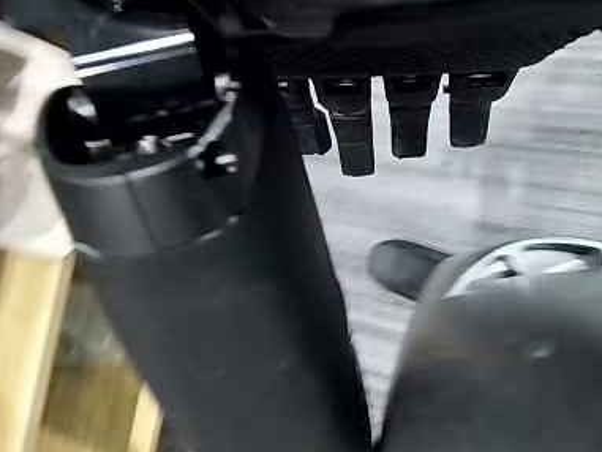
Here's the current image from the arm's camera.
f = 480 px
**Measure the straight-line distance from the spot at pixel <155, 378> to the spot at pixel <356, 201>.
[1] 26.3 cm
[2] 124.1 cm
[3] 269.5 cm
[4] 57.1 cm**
4

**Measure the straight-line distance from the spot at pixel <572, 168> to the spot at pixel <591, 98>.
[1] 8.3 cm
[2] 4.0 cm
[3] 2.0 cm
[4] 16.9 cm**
1

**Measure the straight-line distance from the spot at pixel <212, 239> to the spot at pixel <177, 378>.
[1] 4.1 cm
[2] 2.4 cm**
2

